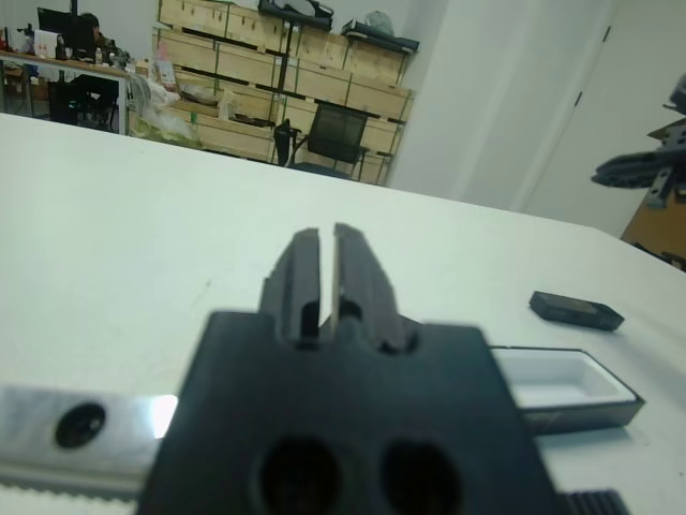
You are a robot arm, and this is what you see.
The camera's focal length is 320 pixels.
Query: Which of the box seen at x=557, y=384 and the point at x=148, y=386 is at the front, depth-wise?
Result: the point at x=148, y=386
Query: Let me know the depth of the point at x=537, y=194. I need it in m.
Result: 2.765 m
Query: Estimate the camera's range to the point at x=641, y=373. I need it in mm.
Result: 249 mm
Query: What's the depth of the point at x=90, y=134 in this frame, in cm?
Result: 54.4 cm
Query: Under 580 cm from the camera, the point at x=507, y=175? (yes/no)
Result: yes
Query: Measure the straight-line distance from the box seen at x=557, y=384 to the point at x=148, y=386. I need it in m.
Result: 0.246 m
